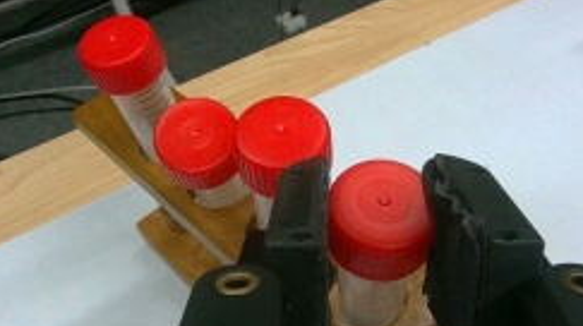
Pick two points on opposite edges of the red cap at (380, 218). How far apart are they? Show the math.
Physical size ≈ 2.0 cm
Endpoints: (380, 161), (380, 279)
Size in pixels = 279 − 161 = 118 px
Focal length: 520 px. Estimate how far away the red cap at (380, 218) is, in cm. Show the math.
Depth = focal length × physical size ÷ size in pixels = 520 × 2.0 ÷ 118 = 8.8 cm
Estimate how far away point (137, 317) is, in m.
0.239
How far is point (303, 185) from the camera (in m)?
0.085
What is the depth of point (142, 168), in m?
0.175
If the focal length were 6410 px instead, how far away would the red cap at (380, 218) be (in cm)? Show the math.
Depth = focal length × physical size ÷ size in pixels = 6410 × 2.0 ÷ 118 = 108.6 cm
